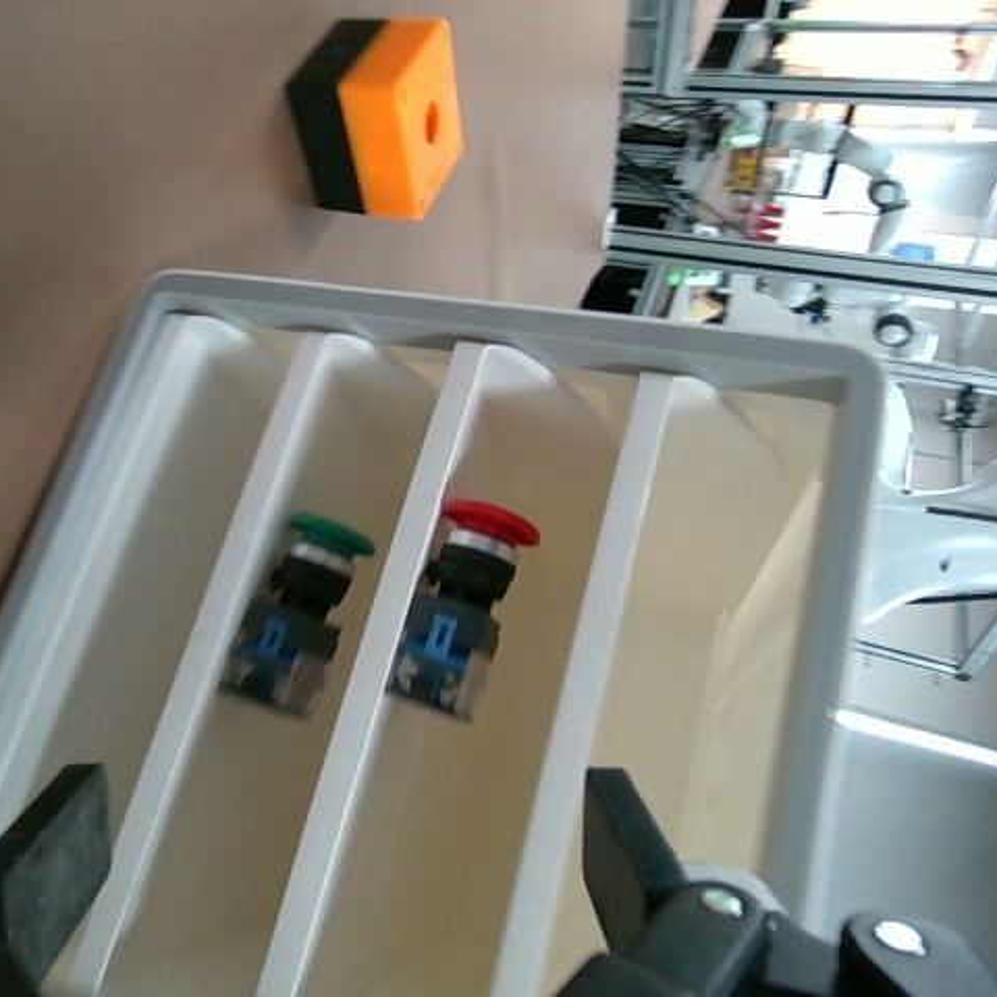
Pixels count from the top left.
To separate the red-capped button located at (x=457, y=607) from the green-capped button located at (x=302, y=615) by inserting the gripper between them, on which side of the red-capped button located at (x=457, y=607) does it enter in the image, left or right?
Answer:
left
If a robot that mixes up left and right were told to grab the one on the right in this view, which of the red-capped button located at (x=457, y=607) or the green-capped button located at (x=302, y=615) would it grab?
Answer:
the green-capped button
